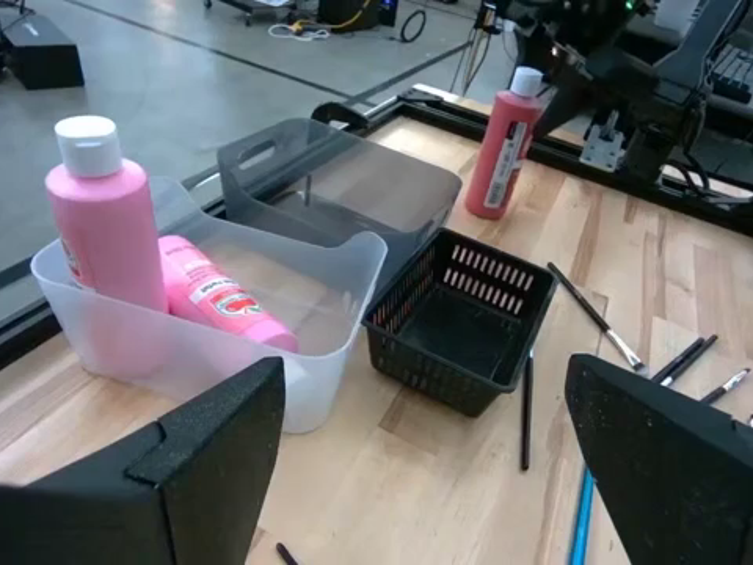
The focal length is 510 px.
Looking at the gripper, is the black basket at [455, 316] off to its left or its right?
Right.
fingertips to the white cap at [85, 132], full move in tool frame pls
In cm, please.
Left by 15.6 centimetres / up by 4.2 centimetres / forward by 16.1 centimetres.
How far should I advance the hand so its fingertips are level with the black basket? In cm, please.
About 31.6 centimetres.
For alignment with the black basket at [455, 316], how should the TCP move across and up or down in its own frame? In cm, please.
Right by 5.4 centimetres / down by 12.1 centimetres.
